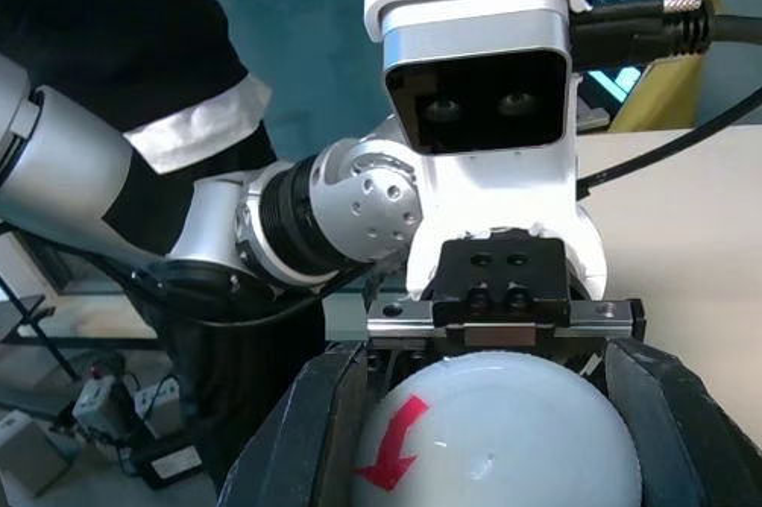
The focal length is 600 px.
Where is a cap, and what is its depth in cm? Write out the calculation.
Pixel: (495, 471)
Endpoints: (355, 466), (641, 493)
Size in the image = √((641 - 355)² + (493 - 466)²) = 287 px
Physical size ≈ 4.9 cm
Distance = focal length × physical size / size in the image = 600 × 4.9 / 287 = 10.2 cm
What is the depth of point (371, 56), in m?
1.39
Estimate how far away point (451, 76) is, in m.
0.16
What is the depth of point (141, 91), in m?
0.74
